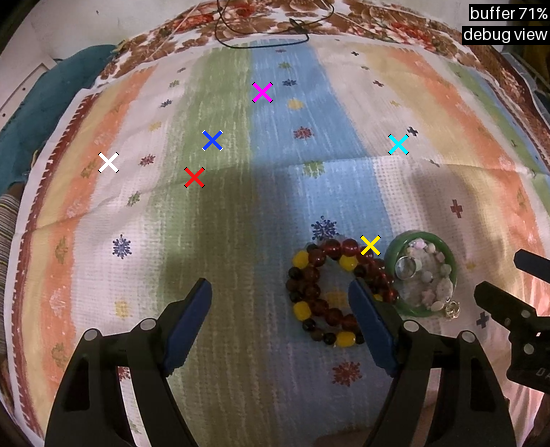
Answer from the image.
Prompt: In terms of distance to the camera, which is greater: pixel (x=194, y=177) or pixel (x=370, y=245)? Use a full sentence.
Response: Of pixel (x=194, y=177) and pixel (x=370, y=245), the one with the larger depth is pixel (x=194, y=177).

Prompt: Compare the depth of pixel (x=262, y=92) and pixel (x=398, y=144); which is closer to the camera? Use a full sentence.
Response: Between pixel (x=262, y=92) and pixel (x=398, y=144), the one more in the foreground is pixel (x=398, y=144).

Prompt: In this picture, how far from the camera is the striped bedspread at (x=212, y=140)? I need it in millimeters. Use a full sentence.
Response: Relative to the camera, the striped bedspread at (x=212, y=140) sits at a depth of 230mm.

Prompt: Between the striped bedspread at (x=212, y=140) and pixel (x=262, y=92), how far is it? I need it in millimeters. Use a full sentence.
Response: The distance of pixel (x=262, y=92) from the striped bedspread at (x=212, y=140) is about 105mm.

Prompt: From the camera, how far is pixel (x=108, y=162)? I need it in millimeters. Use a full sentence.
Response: Judging by eye, pixel (x=108, y=162) is 236mm from the camera.

